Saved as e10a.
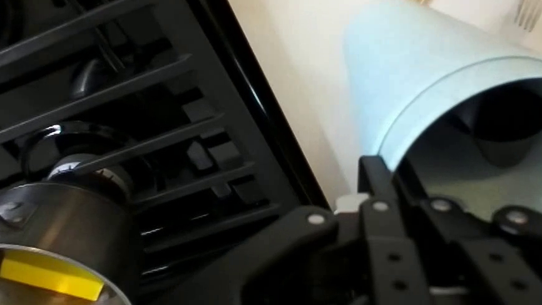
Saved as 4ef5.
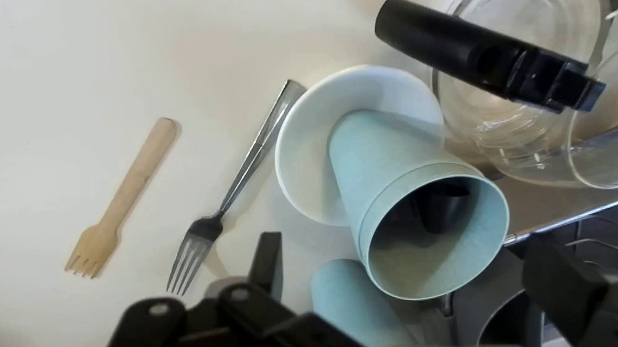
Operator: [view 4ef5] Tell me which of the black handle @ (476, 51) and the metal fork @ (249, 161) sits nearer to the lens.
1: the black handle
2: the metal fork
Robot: 1
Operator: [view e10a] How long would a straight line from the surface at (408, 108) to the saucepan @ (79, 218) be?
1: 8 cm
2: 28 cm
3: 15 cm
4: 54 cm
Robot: 2
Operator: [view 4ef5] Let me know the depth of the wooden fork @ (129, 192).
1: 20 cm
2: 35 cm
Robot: 2
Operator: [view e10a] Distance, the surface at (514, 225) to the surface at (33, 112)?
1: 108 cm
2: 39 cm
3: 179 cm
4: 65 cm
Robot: 2
